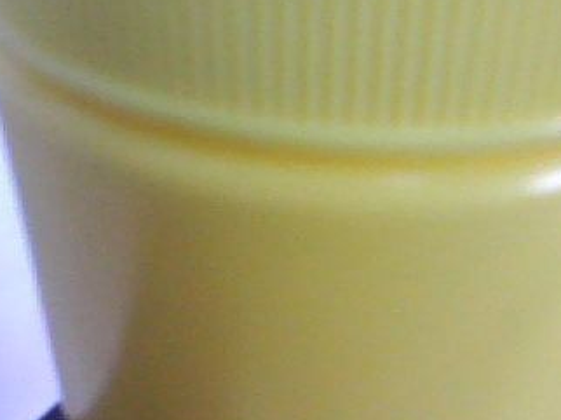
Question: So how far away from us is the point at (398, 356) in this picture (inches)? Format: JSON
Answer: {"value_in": 2.5}

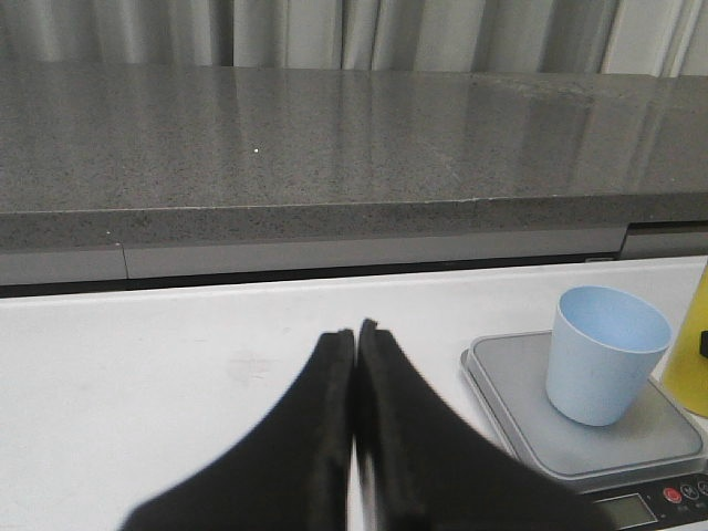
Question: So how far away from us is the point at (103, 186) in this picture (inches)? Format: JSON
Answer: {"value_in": 22.4}

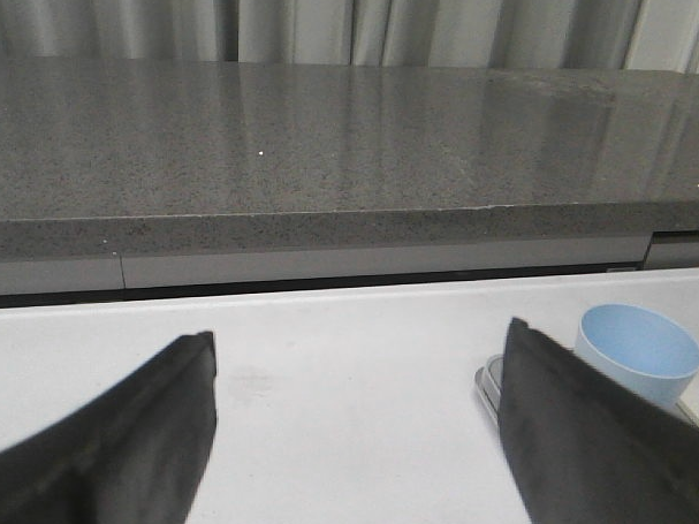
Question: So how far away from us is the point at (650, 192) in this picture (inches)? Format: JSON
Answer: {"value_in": 25.0}

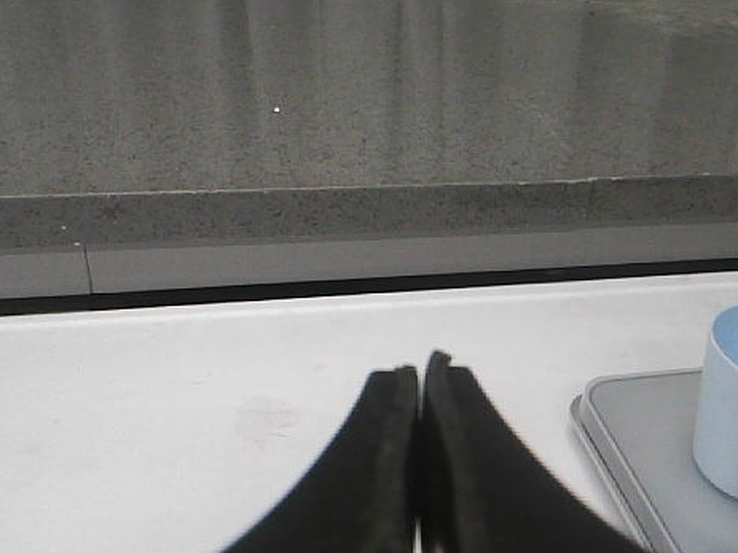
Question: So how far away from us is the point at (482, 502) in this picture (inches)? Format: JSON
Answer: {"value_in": 3.1}

